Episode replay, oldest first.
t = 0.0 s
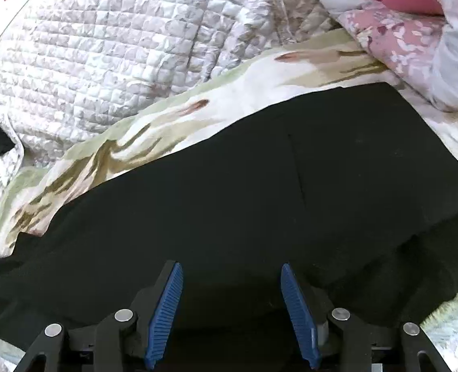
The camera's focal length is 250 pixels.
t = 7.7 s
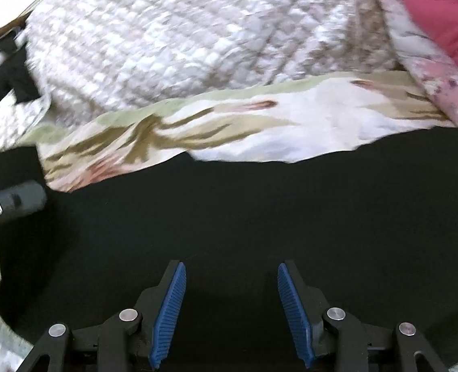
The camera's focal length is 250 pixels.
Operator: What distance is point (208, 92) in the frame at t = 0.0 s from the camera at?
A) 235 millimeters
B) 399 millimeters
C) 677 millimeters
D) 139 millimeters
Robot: B)
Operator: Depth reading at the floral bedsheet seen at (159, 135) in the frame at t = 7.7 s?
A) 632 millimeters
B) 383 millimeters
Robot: B)
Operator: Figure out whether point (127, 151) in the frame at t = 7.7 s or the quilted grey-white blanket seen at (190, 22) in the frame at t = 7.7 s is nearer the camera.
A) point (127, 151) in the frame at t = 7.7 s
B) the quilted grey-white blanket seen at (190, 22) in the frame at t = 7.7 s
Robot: A)
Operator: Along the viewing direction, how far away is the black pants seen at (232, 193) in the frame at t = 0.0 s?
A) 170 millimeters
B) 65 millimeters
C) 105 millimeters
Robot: A)
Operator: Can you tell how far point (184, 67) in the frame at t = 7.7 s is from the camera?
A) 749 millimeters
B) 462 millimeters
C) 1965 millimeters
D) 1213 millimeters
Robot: B)
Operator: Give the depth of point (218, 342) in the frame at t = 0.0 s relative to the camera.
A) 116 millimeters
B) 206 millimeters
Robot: A)
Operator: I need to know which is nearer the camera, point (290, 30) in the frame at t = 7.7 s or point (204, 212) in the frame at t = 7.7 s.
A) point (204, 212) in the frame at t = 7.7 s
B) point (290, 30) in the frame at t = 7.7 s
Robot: A)
